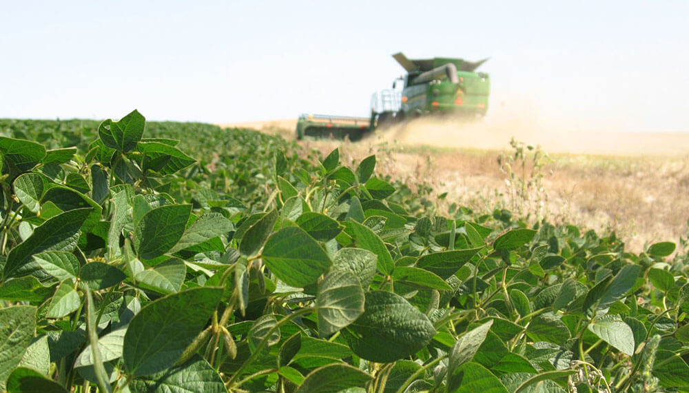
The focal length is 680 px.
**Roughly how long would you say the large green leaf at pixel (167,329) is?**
11.0 centimetres

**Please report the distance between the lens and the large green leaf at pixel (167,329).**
61.3 centimetres

